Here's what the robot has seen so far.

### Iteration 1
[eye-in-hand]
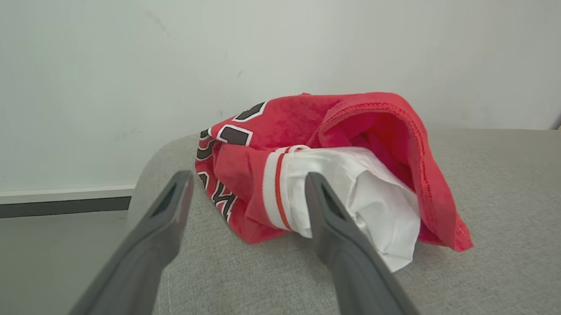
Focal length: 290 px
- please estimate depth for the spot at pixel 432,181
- 17.2 cm
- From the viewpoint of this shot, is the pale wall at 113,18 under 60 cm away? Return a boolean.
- true
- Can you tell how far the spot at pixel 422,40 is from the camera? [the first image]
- 68.5 cm

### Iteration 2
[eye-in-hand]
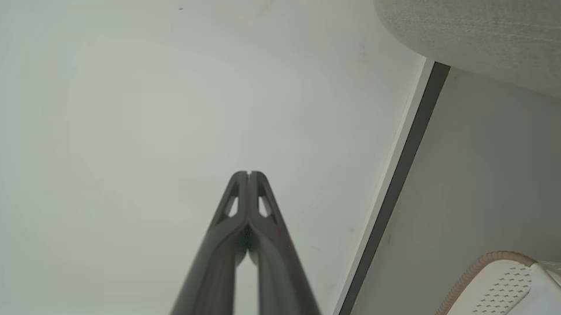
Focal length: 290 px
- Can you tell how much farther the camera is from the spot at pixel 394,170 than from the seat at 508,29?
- 57.2 cm
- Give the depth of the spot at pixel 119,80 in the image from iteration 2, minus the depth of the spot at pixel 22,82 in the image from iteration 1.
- 13.2 cm
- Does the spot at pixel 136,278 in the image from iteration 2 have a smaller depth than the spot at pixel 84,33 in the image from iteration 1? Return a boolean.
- false
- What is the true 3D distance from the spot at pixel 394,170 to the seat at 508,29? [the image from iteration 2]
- 60.1 cm
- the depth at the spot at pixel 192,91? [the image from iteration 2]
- 60.2 cm
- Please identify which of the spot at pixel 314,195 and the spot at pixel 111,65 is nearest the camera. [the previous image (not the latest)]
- the spot at pixel 314,195
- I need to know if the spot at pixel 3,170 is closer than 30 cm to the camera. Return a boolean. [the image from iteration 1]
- false
